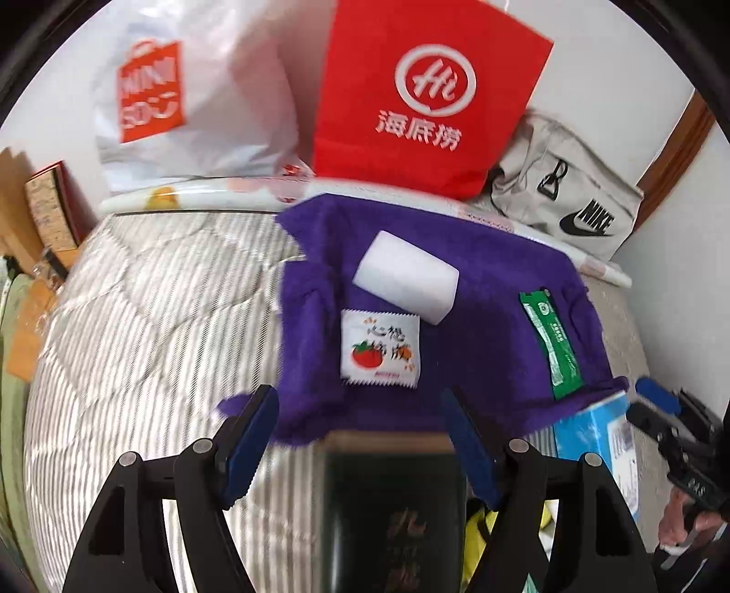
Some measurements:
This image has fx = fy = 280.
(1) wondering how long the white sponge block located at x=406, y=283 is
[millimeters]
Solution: 81
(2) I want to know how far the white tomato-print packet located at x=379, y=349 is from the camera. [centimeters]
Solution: 20.8
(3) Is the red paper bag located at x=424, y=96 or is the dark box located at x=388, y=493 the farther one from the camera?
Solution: red paper bag
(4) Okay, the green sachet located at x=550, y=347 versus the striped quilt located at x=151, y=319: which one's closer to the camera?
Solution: striped quilt
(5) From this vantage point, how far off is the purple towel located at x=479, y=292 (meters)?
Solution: 0.272
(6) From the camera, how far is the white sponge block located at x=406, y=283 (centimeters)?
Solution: 21.8
